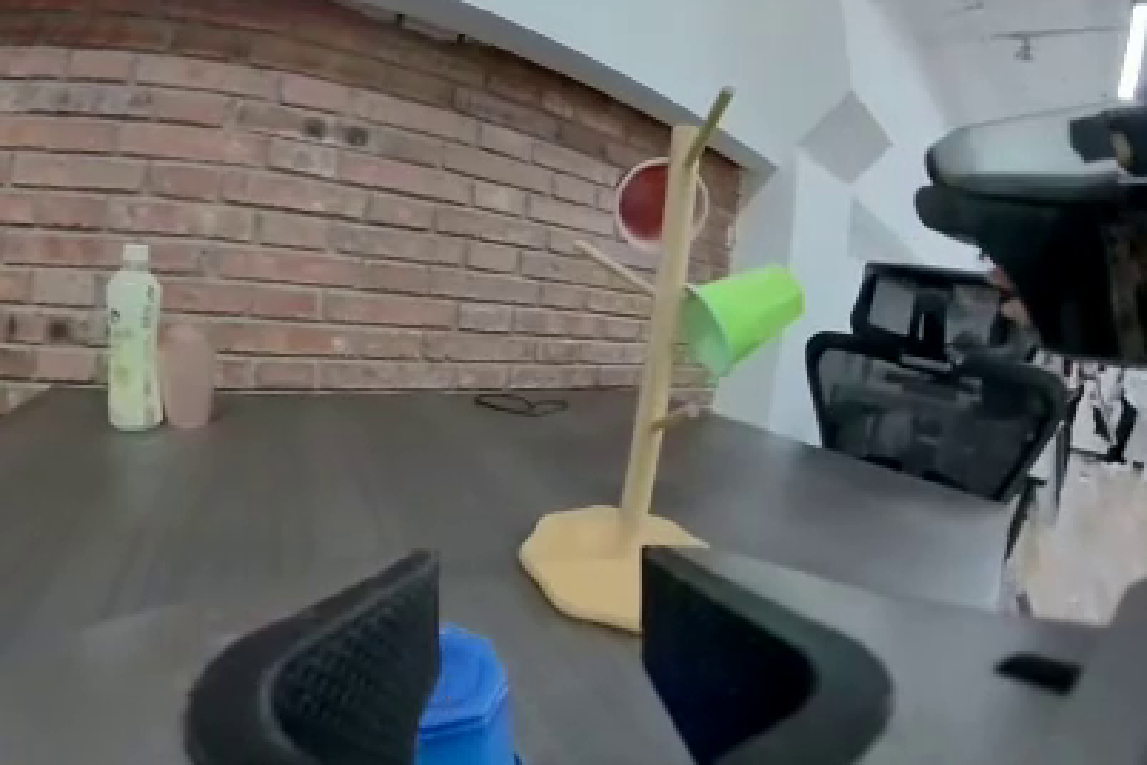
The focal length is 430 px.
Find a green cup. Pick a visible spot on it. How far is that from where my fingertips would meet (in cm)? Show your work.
Where the fingertips would meet: at (571, 530), depth ≈ 11.0 cm
Green cup: at (729, 318), depth ≈ 27.6 cm
Forward = object depth - fingertip depth = 27.6 - 11.0 = 16.6 cm
Right of the fingertips ≈ 11.8 cm
Down from the fingertips ≈ -6.3 cm
Distance = sqrt(forward^2 + right^2 + down^2) = sqrt(16.6^2 + 11.8^2 + (-6.3)^2) = 21.3 cm
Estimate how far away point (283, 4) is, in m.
0.56
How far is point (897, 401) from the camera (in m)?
0.71
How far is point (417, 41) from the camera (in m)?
0.70
